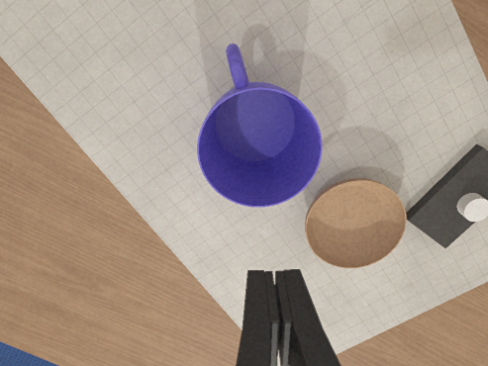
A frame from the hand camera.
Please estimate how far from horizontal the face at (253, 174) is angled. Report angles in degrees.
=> 83
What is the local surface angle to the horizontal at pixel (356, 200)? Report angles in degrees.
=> 0
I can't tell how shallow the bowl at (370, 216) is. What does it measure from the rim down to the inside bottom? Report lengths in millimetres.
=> 22
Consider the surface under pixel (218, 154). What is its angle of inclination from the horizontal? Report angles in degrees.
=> 83
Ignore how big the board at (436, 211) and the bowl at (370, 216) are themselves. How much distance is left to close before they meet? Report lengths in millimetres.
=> 14
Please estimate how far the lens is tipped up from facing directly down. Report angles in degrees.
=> 23
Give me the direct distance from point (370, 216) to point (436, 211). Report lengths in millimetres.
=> 60
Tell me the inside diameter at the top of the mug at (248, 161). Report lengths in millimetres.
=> 85
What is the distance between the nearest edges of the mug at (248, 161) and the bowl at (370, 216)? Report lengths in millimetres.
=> 44
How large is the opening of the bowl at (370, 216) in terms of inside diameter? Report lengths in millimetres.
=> 90
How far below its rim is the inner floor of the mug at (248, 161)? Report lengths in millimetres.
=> 79
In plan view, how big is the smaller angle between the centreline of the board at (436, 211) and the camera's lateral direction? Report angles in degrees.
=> 53
